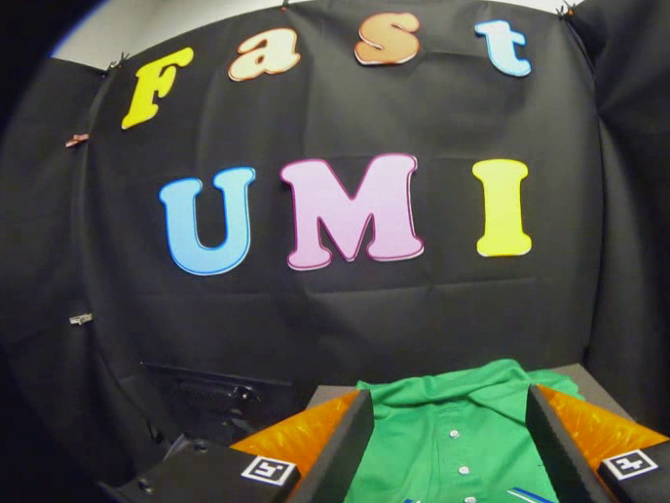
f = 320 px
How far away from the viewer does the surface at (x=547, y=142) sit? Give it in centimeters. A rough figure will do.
Maybe 70 centimeters.
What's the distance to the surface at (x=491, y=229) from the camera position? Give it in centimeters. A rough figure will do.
Around 76 centimeters.
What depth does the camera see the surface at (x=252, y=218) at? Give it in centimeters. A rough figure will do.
I'd say 82 centimeters.
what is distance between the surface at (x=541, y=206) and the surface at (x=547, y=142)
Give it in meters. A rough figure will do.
roughly 0.22 meters
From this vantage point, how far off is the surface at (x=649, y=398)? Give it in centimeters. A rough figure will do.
That's 45 centimeters.
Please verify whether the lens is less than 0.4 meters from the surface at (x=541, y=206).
Nope.
